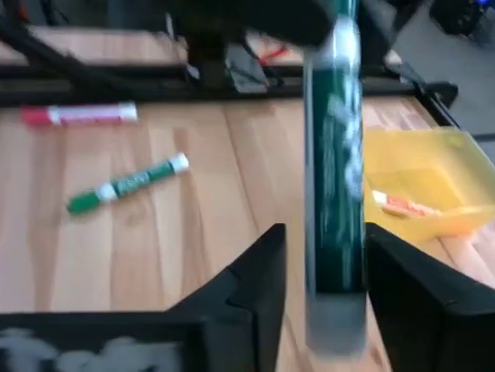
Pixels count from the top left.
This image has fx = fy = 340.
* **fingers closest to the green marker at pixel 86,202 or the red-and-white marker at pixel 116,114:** green marker
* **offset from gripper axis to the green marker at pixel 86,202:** left: 21.9 cm / down: 7.6 cm
